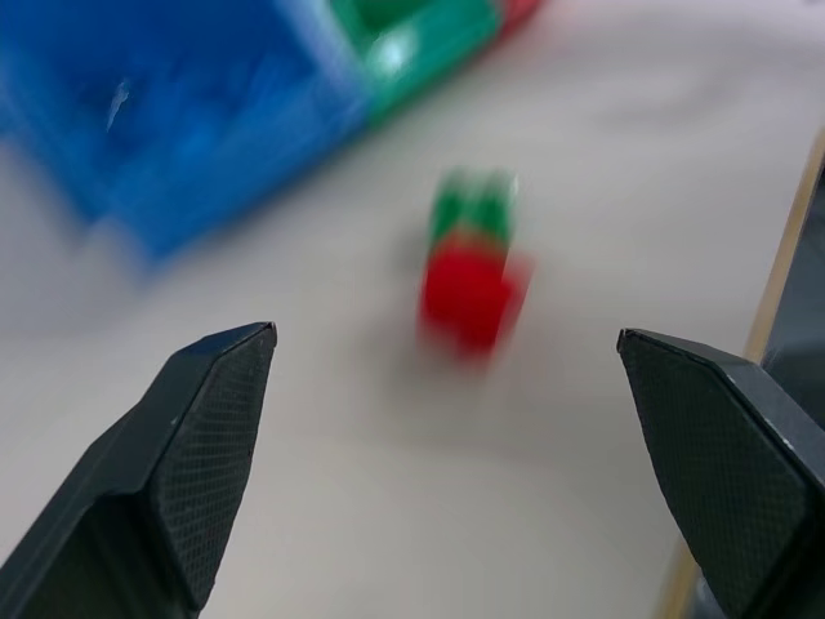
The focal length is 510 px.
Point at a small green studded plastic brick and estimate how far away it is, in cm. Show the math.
Pixel: (473, 203)
Edge pixels: (433, 209), (511, 211)
Size in the image = √((511 − 433)² + (211 − 209)²) = 78 px
Real size ≈ 3.5 cm
Distance = focal length × real size / size in the image = 510 × 3.5 / 78 = 22.9 cm
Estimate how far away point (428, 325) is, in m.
0.199
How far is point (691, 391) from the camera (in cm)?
7.8
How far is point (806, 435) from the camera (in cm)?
6.2
